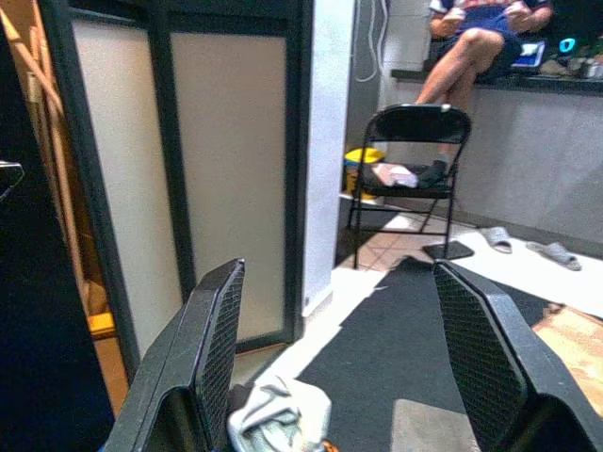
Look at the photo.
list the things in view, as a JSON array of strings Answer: ["frosted panel door", "black folding chair", "person sitting on counter", "grey slippers", "dark floor mat", "bundled light cloth", "yellow container", "wooden poles", "gripper fingers"]
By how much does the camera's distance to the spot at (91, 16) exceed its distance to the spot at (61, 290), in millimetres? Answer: 304
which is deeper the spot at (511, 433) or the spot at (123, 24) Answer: spot at (123, 24)
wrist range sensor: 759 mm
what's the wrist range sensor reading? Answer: 759 mm
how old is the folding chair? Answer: Can't tell the chair's age from a photo.
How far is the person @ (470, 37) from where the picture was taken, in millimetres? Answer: 1558
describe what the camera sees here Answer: An indoor room with a dark-framed frosted panel door on the left, a black folding chair with someone's feet near its seat as they sit up on a counter, a dark mat and a bundled cloth on the floor, and two black gripper fingers in the foreground.
